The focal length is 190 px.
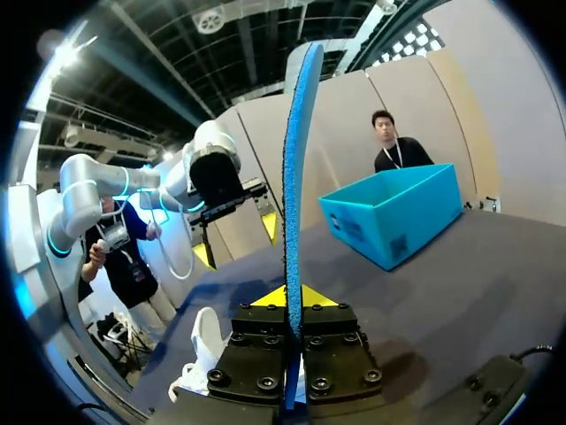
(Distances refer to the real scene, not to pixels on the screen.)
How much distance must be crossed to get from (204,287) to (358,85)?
2.125 meters

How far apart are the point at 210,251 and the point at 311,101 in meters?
0.225

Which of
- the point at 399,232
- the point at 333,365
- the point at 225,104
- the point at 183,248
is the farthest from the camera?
the point at 225,104

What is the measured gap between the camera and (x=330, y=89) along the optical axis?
156.3 cm

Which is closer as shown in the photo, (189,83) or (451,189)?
(451,189)

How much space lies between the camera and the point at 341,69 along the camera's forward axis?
4.459m

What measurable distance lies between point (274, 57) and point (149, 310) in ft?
19.314

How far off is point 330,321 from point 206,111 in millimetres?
6397

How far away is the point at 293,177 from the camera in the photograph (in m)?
0.077

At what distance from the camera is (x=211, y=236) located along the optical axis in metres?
1.903

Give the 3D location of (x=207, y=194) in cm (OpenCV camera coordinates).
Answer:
(-13.5, -3.6, 26.1)

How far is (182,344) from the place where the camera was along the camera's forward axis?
0.320 metres

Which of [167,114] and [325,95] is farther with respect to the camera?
[167,114]

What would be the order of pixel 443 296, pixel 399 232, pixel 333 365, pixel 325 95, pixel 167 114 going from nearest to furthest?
pixel 333 365
pixel 443 296
pixel 399 232
pixel 325 95
pixel 167 114

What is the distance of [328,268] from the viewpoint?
46.2 cm

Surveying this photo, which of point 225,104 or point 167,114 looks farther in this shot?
point 225,104

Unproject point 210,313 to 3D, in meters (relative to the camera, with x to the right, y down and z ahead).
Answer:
(-0.088, 0.100, 0.161)

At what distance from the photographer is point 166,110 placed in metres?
3.766

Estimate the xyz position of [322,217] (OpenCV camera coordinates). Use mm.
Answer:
(261, -4, 1813)

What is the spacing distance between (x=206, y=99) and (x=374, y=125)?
18.154 feet

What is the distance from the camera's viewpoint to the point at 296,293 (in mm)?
81

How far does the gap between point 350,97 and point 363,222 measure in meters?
1.759

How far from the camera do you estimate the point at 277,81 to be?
4679 millimetres
